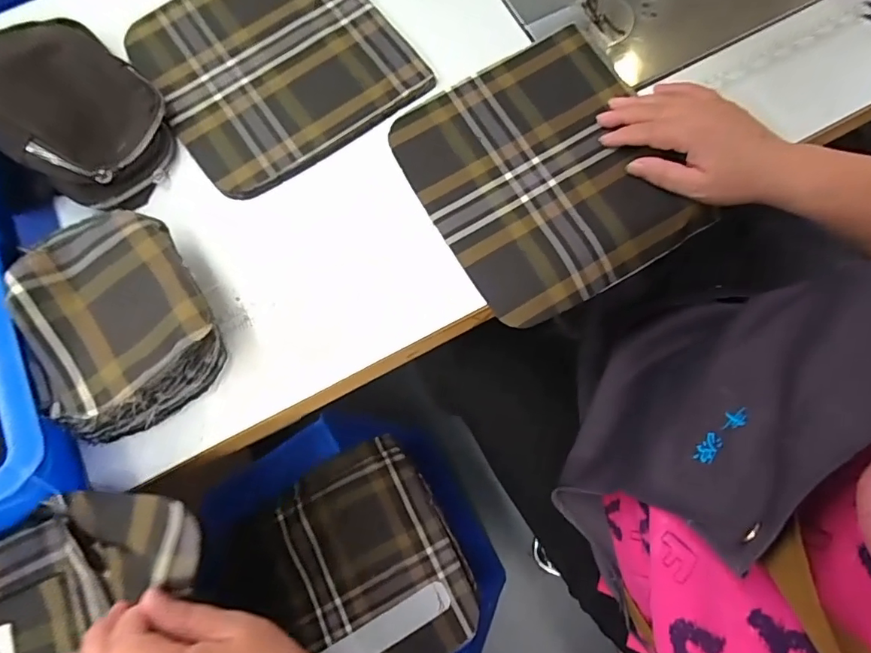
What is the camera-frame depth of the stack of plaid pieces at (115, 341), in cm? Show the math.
Opposite edges: (59, 229), (156, 425)
Real size parallel to the image plane ≈ 17.2 cm
Size in the image = √((156 - 59)² + (425 - 229)²) = 219 px
Focal length ≈ 500 px
Depth = focal length × real size / size in the image = 500 × 17.2 / 219 = 39.3 cm
